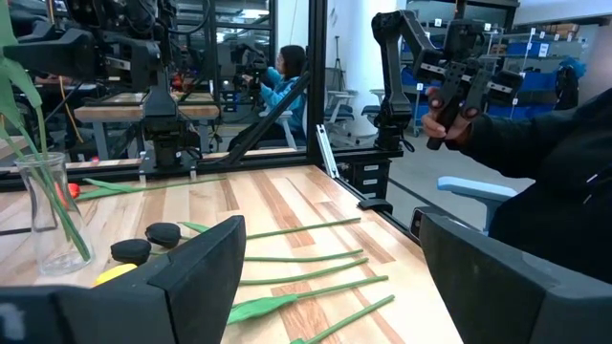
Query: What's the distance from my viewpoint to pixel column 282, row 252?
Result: 46.5 cm.
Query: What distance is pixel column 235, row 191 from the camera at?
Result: 69.5 cm.
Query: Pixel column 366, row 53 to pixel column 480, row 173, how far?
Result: 195.8 cm.
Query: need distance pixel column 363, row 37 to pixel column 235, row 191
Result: 373.2 cm.
